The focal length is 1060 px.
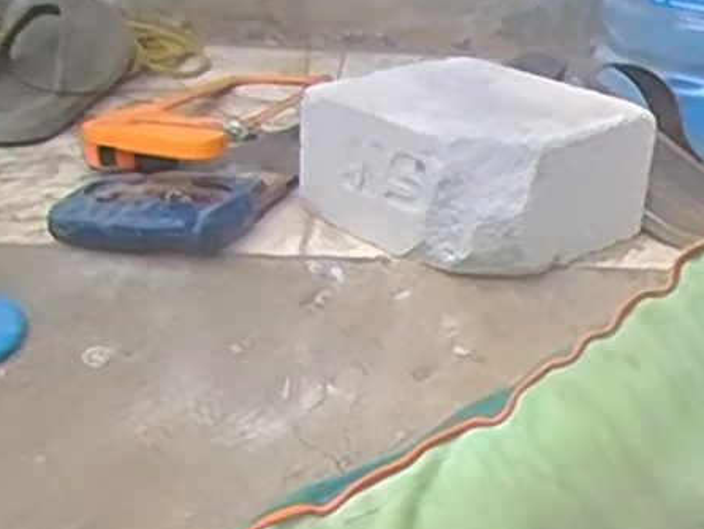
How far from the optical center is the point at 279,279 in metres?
0.731

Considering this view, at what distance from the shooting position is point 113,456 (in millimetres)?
626

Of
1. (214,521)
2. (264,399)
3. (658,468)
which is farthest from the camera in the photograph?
(264,399)

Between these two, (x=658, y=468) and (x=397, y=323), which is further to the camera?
(x=397, y=323)

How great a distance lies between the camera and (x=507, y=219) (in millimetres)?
694

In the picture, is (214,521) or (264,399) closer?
(214,521)

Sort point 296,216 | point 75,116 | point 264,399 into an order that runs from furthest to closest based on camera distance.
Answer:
point 75,116 → point 296,216 → point 264,399

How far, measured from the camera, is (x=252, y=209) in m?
0.788

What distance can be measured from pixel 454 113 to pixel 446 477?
17.57 inches

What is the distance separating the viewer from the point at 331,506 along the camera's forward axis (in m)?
0.324

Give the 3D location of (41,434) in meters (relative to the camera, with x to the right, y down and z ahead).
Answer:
(-0.185, 0.101, 0.633)

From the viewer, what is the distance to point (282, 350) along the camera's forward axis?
68.6cm

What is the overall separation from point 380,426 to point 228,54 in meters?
0.708

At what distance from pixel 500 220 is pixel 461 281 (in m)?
0.055

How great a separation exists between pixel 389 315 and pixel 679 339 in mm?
400

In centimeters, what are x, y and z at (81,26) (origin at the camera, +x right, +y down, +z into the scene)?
(-27.4, -24.1, 108.2)

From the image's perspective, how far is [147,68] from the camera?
3.758 feet

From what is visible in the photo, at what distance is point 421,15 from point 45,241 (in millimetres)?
673

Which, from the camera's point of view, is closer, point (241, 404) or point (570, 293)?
point (241, 404)

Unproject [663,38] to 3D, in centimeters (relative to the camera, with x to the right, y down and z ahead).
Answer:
(27.9, -20.2, 94.7)

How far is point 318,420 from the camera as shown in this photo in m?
0.643

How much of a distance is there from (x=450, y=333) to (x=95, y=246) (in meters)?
0.255

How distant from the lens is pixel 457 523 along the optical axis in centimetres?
31.3
